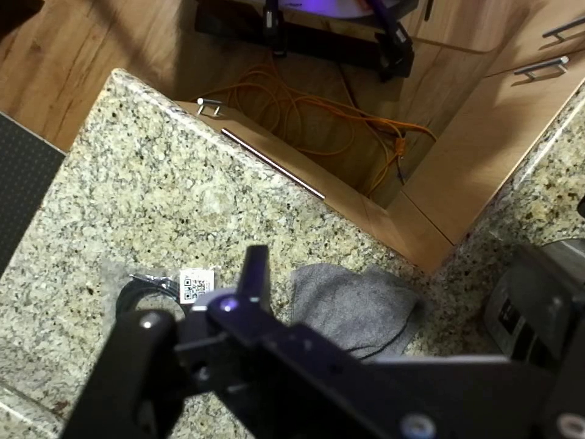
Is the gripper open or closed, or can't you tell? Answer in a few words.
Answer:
Can't tell from this view
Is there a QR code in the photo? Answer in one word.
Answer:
Yes
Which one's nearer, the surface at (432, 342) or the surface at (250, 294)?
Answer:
the surface at (250, 294)
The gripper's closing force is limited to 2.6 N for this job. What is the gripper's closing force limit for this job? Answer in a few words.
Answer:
2.6 N
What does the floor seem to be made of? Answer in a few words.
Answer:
Wood or wood-look planks
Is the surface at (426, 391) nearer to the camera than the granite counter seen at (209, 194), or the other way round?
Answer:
the surface at (426, 391)
